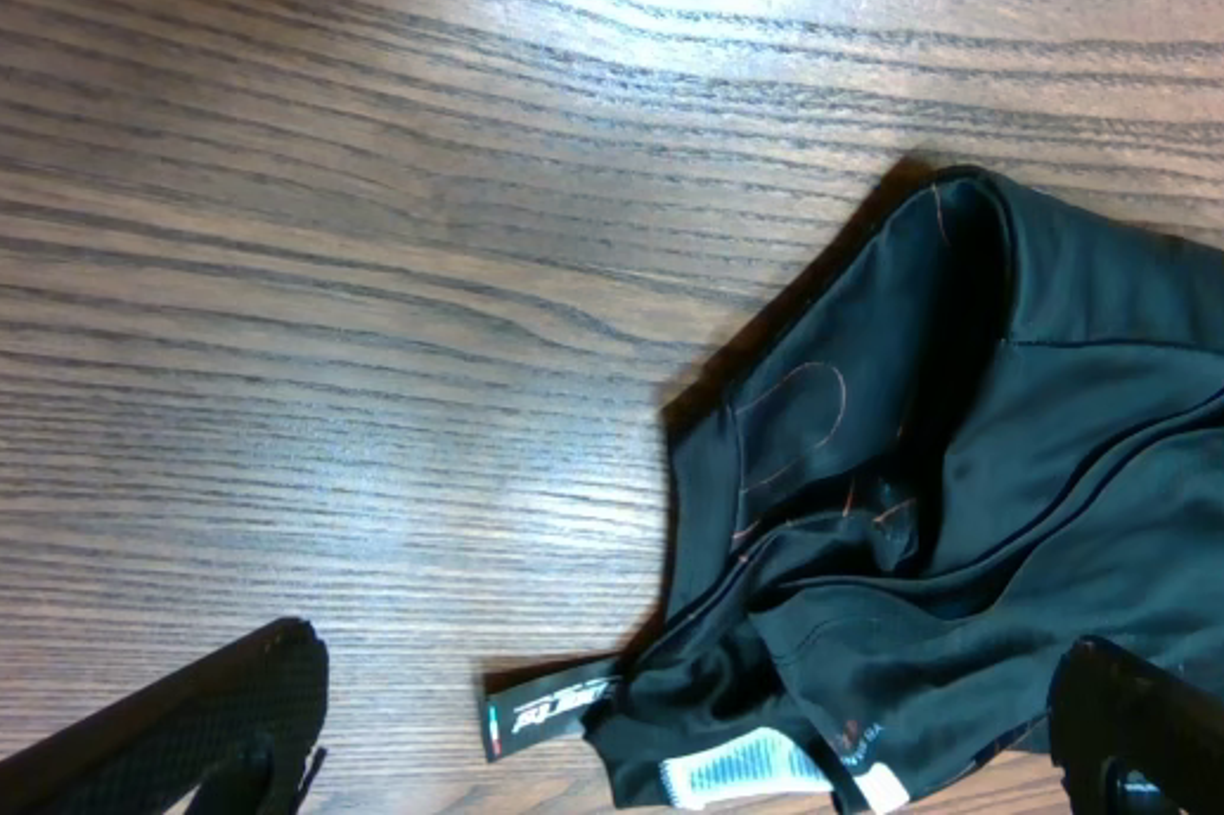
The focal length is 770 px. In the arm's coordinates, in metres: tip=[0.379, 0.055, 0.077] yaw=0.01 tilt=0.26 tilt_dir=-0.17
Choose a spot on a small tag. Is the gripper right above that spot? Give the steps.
Small tag: at (545, 709)
Going straight down, the gripper lands at: (591, 359)
Offset right in the image ≈ -0.020 m
Offset up in the image ≈ -0.107 m
Image right, in the arm's axes = (cos(yaw), sin(yaw)) = (cos(0.01), sin(0.01)) = (1.000, 0.010)
Image up, in the arm's axes = (-sin(yaw), cos(yaw)) = (-0.010, 1.000)
Move = offset right × image right + offset up × image up = -0.020 × (1.000, 0.010) + (-0.107) × (-0.010, 1.000) = (-0.019, -0.107) m
New position = tip + move = (0.379, 0.055) + (-0.019, -0.107) = (0.360, -0.052) m
Length of the move = √((-0.019)² + (-0.107)²) = 0.109 m
Lined up (within 0.02 m)? 0.109 ≥ 0.02, so no
